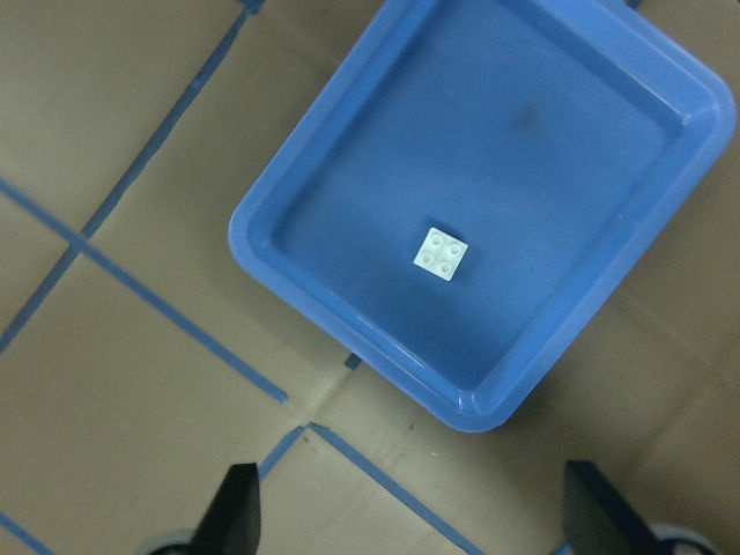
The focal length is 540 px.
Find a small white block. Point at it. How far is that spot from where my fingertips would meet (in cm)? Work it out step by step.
Where the fingertips would meet: pixel (414, 472), depth ≈ 16.0 cm
Small white block: pixel (441, 253), depth ≈ 41.7 cm
Ahead = object depth - fingertip depth = 41.7 - 16.0 = 25.7 cm
Right of the fingertips ≈ 4.0 cm
Down from the fingertips ≈ -7.8 cm
Total distance = √(ahead² + right² + down²) = √(25.7² + 4.0² + (-7.8)²) = 27.2 cm
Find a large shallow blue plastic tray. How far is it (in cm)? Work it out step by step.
Position in the image: (540, 130)
Opposite edges: (342, 66), (621, 279)
Size in the image = √((621 - 342)² + (279 - 66)²) = 351 px
Real size ≈ 26.3 cm
Depth = focal length · real size / size in the image = 540 · 26.3 / 351 = 40.5 cm
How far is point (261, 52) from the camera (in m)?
0.43
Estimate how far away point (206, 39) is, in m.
0.43
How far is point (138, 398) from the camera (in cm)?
45.1
